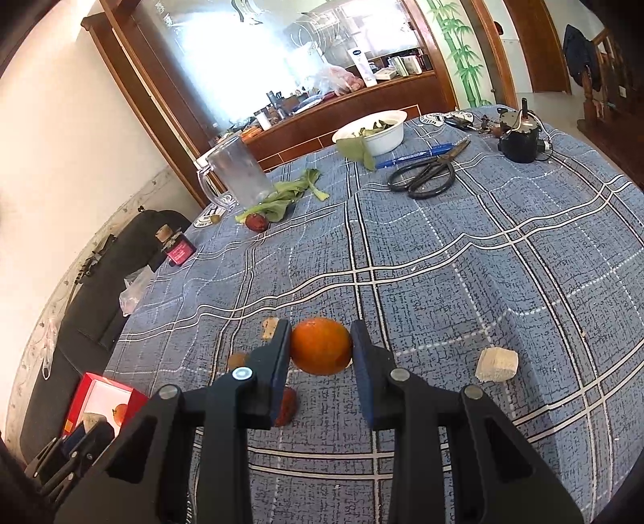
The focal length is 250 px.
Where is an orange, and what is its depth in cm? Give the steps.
Position in the image: (320, 342)
Endpoints: (320, 317), (320, 375)
Span in the image = 375 - 317 = 58 px
Actual span ≈ 2.7 cm
Distance from the camera = focal length · actual span / span in the image = 250 · 2.7 / 58 = 11.6 cm
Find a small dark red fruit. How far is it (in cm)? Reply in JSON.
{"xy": [256, 222], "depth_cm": 38.6}
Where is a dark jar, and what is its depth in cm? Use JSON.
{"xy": [177, 246], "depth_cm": 45.6}
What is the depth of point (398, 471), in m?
0.045
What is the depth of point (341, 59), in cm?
73.6
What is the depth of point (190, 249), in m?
0.477
